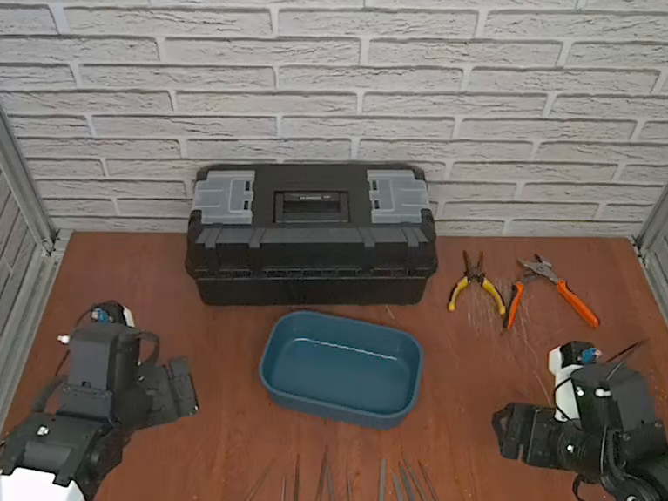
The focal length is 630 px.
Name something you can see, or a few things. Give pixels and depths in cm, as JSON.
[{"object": "black plastic toolbox", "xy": [259, 233], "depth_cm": 99.5}, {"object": "orange handled pliers", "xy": [536, 267], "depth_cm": 118.0}, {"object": "yellow handled pliers", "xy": [468, 276], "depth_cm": 116.1}]
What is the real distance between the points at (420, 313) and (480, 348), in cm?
12.1
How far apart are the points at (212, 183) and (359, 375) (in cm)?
40.5
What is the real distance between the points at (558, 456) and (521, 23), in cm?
63.7
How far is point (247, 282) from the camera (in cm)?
104.6
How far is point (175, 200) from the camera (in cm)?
119.9
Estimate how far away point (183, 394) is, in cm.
72.0
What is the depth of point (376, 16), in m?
0.938
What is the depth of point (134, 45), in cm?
97.3
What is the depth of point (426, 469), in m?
0.938
